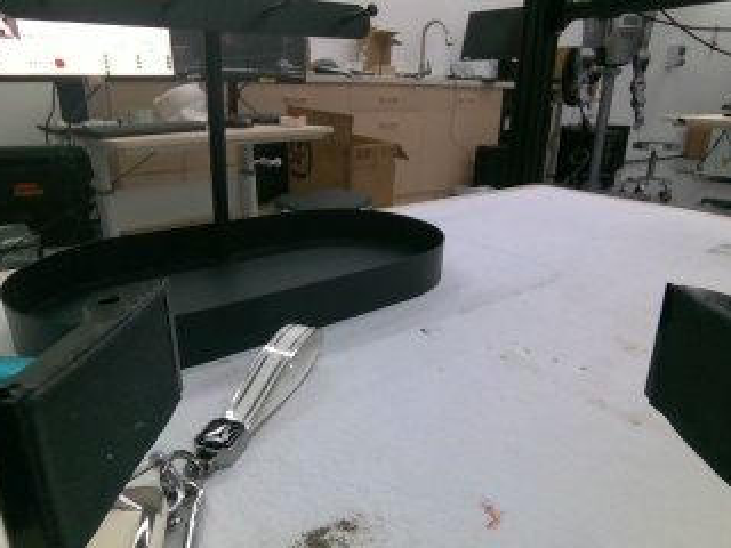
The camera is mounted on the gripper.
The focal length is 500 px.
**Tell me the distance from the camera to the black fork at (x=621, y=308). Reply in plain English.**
This image doesn't seem to have a black fork in it.

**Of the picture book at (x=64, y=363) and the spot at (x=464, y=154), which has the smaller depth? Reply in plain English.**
I can't see the picture book here.

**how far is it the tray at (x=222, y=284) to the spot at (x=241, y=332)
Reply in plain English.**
About 4.1 in apart.

